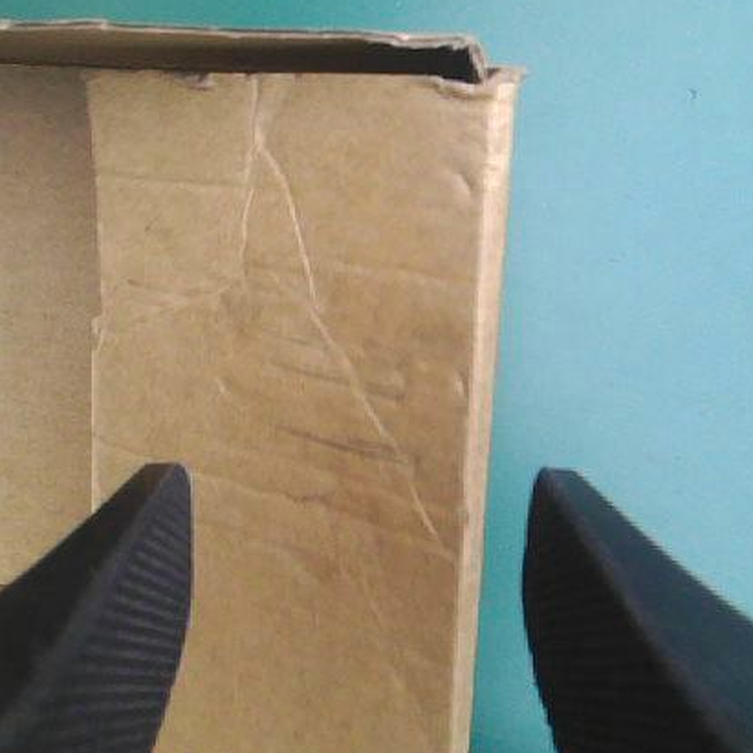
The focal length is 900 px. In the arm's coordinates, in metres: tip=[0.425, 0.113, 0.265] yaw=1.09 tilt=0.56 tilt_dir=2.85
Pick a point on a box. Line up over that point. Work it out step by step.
Box: at (83, 251)
Where the gripper would land: (412, 491)
Error right in the image ≈ -0.116 m
Error up in the image ≈ 0.082 m
Image right, in the arm's axes = (cos(yaw), sin(yaw)) = (cos(1.09), sin(1.09)) = (0.462, 0.887)
Image up, in the arm's axes = (-sin(yaw), cos(yaw)) = (-0.887, 0.462)
Move = error right * image right + error up * image up = -0.116 * (0.462, 0.887) + 0.082 * (-0.887, 0.462) = (-0.126, -0.065) m
New position = tip + move = (0.425, 0.113) + (-0.126, -0.065) = (0.299, 0.048) m
Distance to move = sqrt((-0.126)^2 + (-0.065)^2) = 0.142 m
Lined up already (within 0.02 m)? 0.142 >= 0.02, so no
